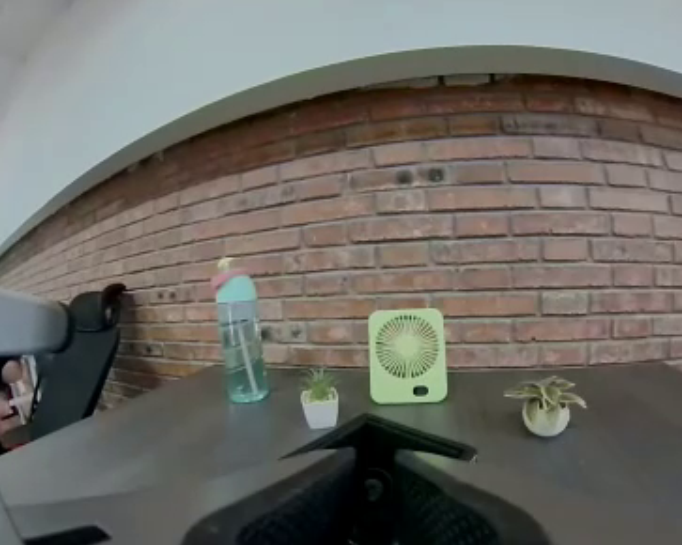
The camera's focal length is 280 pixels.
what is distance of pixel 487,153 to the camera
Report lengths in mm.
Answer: Around 575 mm.
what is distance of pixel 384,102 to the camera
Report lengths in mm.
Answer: Around 654 mm.
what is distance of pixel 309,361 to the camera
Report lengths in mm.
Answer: Around 705 mm.
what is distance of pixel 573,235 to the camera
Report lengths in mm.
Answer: Around 509 mm.
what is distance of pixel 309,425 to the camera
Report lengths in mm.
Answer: Around 405 mm.
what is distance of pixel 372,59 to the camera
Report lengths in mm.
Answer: Around 536 mm.
